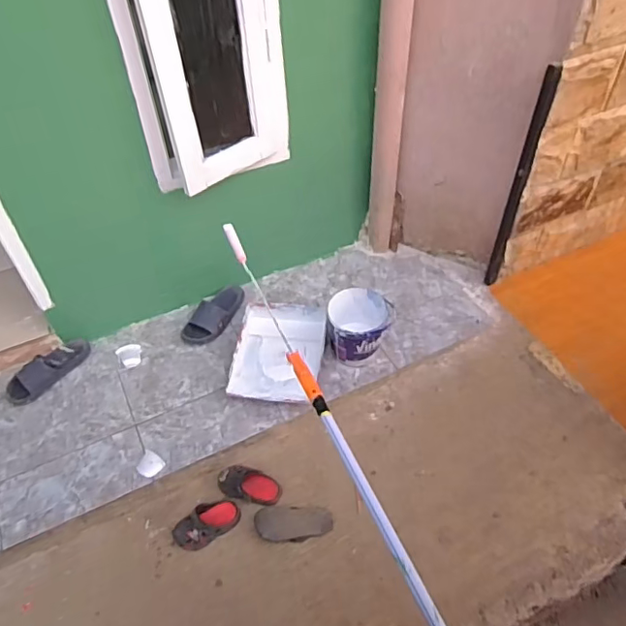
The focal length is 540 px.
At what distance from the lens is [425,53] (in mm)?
1540

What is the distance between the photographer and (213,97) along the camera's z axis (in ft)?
4.644

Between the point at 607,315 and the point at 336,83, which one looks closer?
the point at 336,83

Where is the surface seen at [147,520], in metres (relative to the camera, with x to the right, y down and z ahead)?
(-0.436, 0.548, 1.436)

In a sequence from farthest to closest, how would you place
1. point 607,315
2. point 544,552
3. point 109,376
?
point 607,315 > point 109,376 > point 544,552

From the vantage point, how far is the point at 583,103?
150.5 centimetres

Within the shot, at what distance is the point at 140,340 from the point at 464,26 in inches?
52.12

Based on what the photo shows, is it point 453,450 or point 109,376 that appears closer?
point 453,450

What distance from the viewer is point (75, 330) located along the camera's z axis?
66.84 inches

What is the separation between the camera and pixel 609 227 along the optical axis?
2.002 meters

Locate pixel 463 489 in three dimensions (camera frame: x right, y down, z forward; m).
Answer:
(0.397, 0.466, 1.434)

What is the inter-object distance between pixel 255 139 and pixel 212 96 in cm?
19.8

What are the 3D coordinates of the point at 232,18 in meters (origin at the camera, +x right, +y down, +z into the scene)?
(-0.198, -0.719, 1.331)

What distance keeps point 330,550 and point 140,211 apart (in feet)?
3.600

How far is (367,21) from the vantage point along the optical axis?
1495mm

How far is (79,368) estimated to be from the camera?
1672mm

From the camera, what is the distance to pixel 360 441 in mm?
1564

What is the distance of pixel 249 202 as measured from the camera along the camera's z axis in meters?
1.767

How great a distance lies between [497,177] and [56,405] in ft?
4.884

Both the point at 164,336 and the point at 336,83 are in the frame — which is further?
the point at 164,336

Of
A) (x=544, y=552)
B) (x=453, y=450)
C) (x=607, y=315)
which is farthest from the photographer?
(x=607, y=315)

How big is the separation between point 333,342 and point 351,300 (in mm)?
145

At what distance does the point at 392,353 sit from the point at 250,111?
32.76 inches
